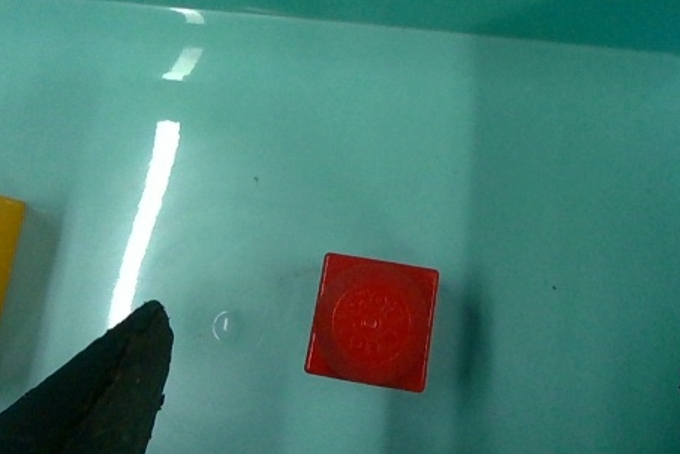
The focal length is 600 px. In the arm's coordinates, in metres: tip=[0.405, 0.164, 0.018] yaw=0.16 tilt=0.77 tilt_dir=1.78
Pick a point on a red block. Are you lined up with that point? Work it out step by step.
Red block: pixel (372, 321)
Where the gripper would land if lowered straight down: (414, 282)
Gap right in the image: about -0.009 m
Gap up in the image: about -0.009 m
Image right, in the arm's axes = (cos(yaw), sin(yaw)) = (cos(0.16), sin(0.16)) = (0.987, 0.159)
Image up, in the arm's axes = (-sin(yaw), cos(yaw)) = (-0.159, 0.987)
Move = gap right * image right + gap up * image up = -0.009 * (0.987, 0.159) + (-0.009) * (-0.159, 0.987) = (-0.007, -0.010) m
Target = tip + move = (0.405, 0.164) + (-0.007, -0.010) = (0.398, 0.154) m
Length of the move = sqrt((-0.007)^2 + (-0.010)^2) = 0.012 m
Lined up (within 0.02 m)? 0.012 < 0.02, so yes
